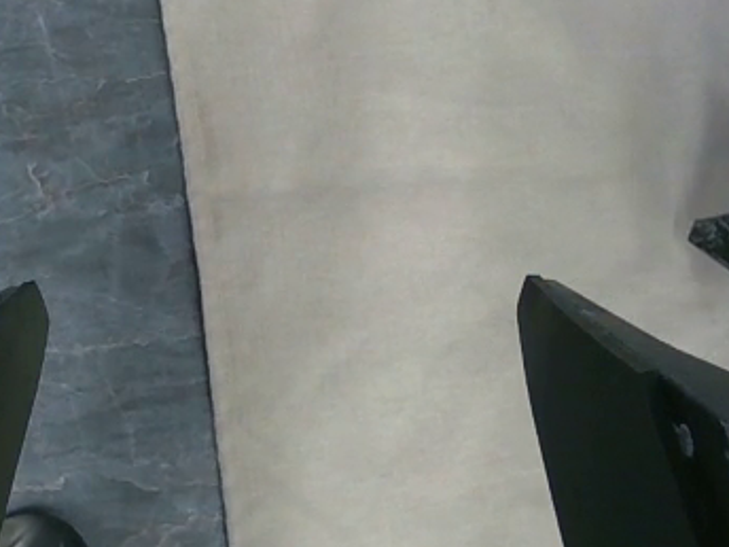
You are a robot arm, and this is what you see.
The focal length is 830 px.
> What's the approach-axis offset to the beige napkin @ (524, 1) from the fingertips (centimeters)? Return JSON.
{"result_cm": 28.0}
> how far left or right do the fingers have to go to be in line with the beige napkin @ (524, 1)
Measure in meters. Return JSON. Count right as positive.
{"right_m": 0.127}
